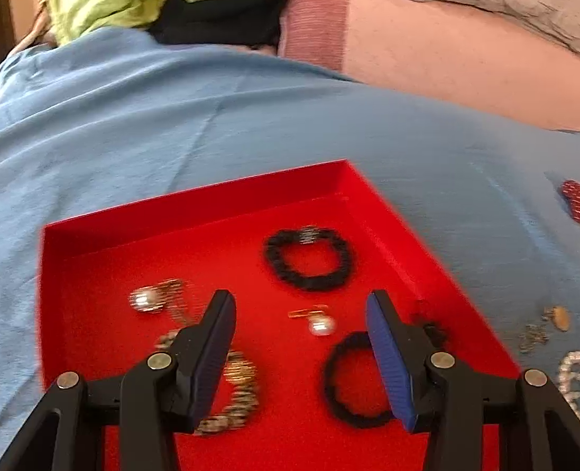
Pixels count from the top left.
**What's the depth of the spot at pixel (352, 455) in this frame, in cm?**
14.0

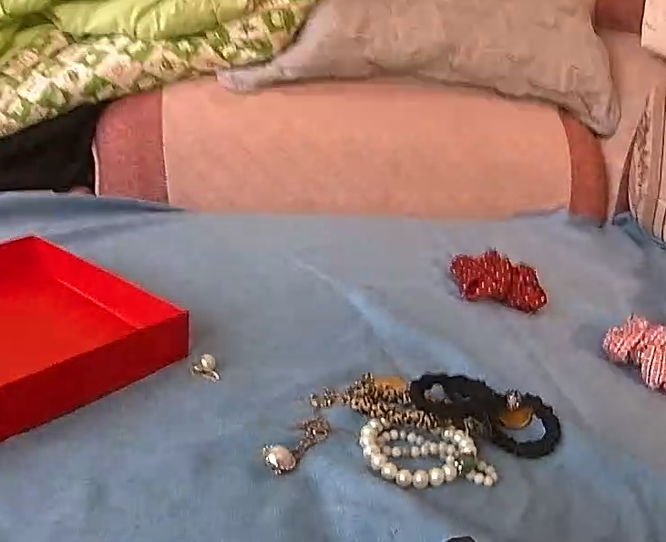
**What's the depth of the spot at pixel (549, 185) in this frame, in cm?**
85.0

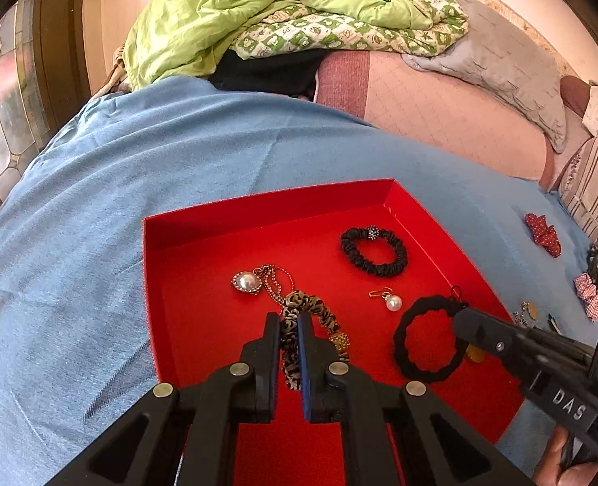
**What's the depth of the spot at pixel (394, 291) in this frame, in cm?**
18.4

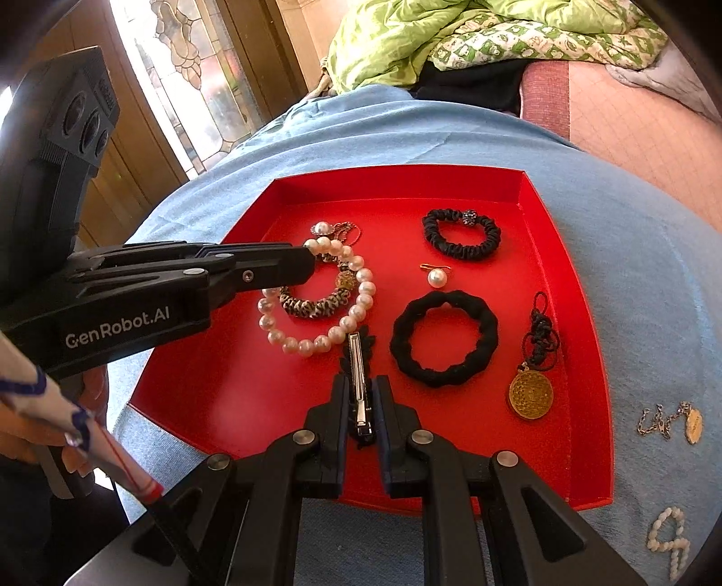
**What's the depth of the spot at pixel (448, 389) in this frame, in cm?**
12.4

